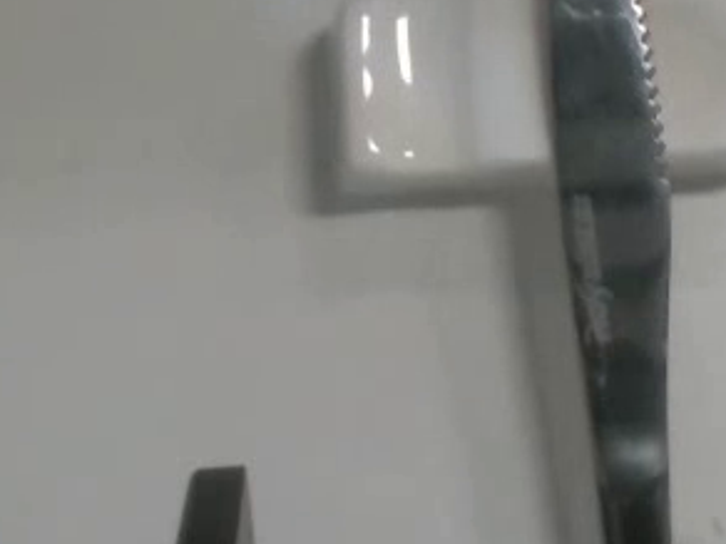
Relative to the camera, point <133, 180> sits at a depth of 10 in.
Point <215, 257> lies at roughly 10 in from the camera.
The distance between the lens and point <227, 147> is 10 in.
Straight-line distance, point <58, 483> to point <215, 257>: 2 in.
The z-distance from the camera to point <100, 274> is 10 in.
